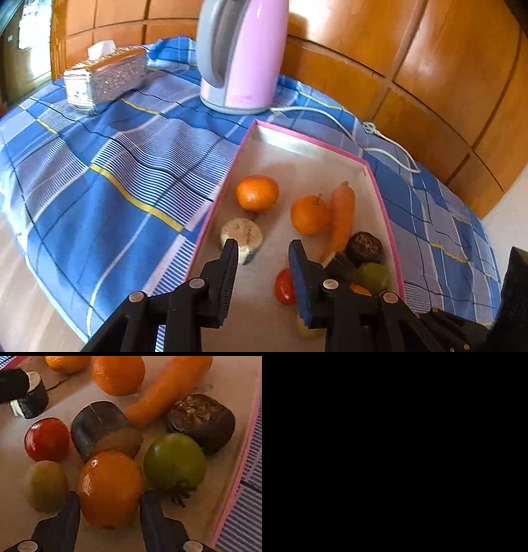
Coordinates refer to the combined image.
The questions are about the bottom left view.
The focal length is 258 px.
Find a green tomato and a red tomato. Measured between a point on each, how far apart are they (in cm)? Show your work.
Green tomato: at (174, 462), depth ≈ 12.3 cm
Red tomato: at (47, 439), depth ≈ 15.1 cm
Offset across the image ≈ 7.0 cm
Depth offset = 15.1 − 12.3 = 2.8 cm
Distance = √(offset across the image² + depth offset²) = √(7.0² + 2.8²) = 7.5 cm
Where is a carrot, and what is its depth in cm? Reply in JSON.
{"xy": [174, 382], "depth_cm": 16.9}
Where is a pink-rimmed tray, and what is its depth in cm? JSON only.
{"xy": [249, 430], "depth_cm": 12.4}
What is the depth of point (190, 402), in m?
0.150
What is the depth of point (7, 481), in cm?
15.8
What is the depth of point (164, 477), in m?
0.125
